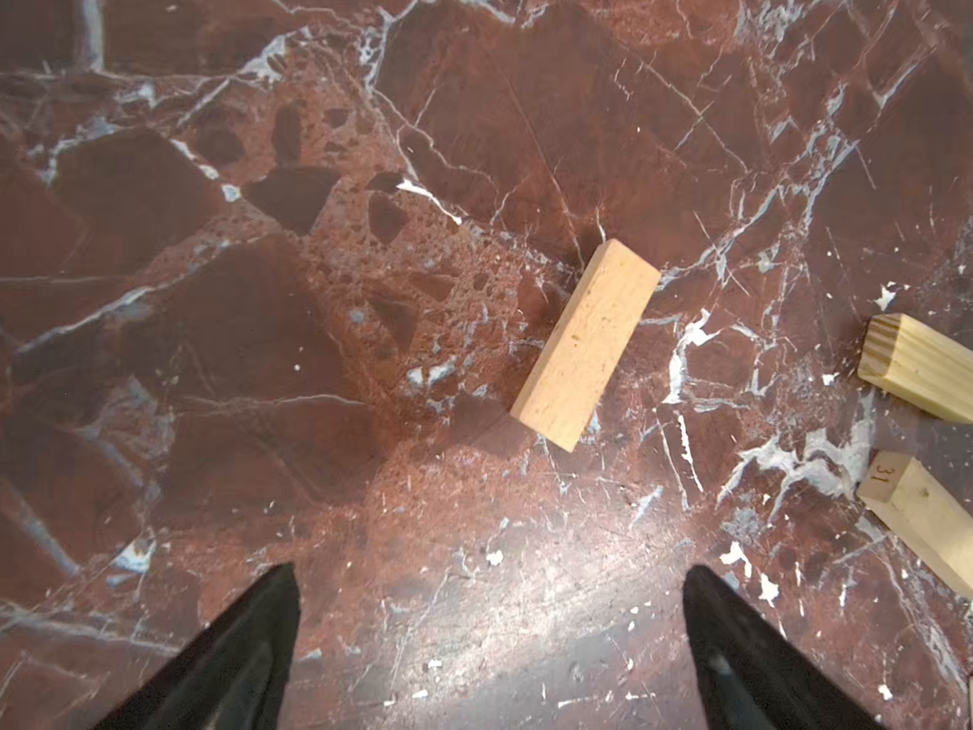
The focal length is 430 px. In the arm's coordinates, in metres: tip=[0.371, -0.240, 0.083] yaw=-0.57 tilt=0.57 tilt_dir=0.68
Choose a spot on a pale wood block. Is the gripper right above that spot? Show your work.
Pale wood block: pixel (912, 360)
Where the gripper would land: (454, 505)
Gap right in the image ≈ 0.207 m
Gap up in the image ≈ 0.053 m
Image right, in the arm's axes = (cos(yaw), sin(yaw)) = (cos(-0.57), sin(-0.57)) = (0.842, -0.540)
Image up, in the arm's axes = (-sin(yaw), cos(yaw)) = (0.540, 0.842)
Move = gap right × image right + gap up × image up = 0.207 × (0.842, -0.540) + 0.053 × (0.540, 0.842) = (0.203, -0.067) m
Goal = tip + move = (0.371, -0.240) + (0.203, -0.067) = (0.574, -0.307) m
Length of the move = √(0.203² + (-0.067)²) = 0.214 m
Lined up (within 0.02 m)? 0.214 ≥ 0.02, so no
